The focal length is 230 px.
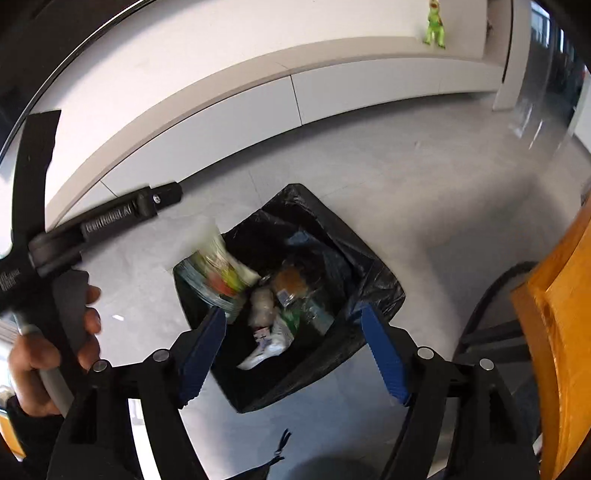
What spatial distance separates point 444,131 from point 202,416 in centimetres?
138.1

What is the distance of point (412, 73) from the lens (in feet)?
1.92

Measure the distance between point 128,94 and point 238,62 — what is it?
0.42m

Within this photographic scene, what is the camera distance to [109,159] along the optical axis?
0.50 m

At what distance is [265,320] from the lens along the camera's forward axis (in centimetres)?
50.6

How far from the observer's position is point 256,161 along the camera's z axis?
0.87 meters

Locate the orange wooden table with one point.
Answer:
[557,334]

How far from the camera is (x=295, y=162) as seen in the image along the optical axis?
2.706 feet

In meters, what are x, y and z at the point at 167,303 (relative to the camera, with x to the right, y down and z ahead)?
(-0.419, 0.205, 0.652)

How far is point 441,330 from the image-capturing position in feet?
1.52

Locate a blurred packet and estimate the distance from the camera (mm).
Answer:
(215, 274), 259 mm

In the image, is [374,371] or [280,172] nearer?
[374,371]

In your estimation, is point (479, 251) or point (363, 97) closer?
point (479, 251)

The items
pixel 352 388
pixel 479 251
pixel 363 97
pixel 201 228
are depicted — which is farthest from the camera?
pixel 201 228

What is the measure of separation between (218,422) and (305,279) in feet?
1.51

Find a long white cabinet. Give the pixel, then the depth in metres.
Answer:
[368, 85], 0.606 metres

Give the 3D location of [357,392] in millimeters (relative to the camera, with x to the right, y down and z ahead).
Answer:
(145, 353, 438)

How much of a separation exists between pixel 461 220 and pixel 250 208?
692 millimetres

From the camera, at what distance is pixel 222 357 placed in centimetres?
38.4

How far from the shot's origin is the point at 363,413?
40.8cm
